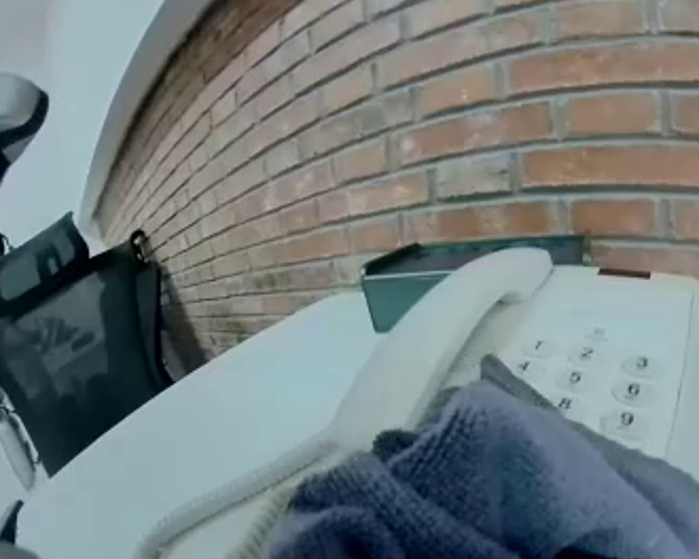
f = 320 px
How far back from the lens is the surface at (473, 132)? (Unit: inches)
15.7in
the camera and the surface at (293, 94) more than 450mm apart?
Yes
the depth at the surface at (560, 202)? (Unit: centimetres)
34.0cm
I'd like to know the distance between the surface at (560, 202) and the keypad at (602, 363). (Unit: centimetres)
29.1cm
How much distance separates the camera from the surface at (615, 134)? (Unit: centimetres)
27.7cm
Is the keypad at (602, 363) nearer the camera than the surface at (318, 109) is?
Yes
